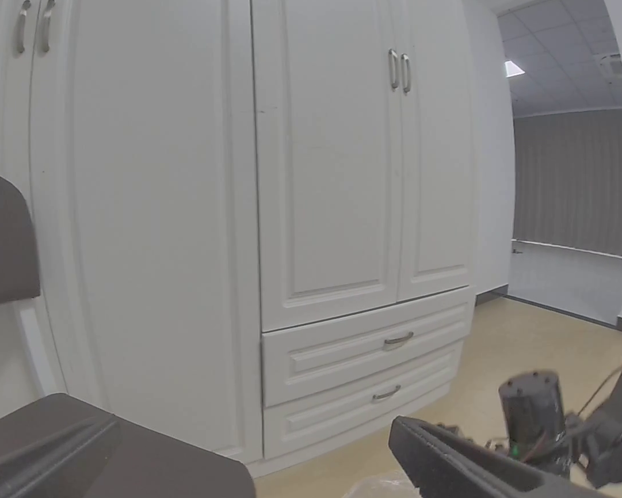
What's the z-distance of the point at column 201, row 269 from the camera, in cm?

Close to 51.8 centimetres.

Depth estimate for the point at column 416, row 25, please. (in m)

It's roughly 0.750 metres from the lens.

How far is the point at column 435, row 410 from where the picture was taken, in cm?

Its depth is about 98.1 centimetres.

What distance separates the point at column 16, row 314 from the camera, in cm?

Maybe 31.1 centimetres.

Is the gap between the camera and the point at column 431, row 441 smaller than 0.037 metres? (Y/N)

N.

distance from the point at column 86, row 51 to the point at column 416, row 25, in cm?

Looks like 83.9 centimetres.

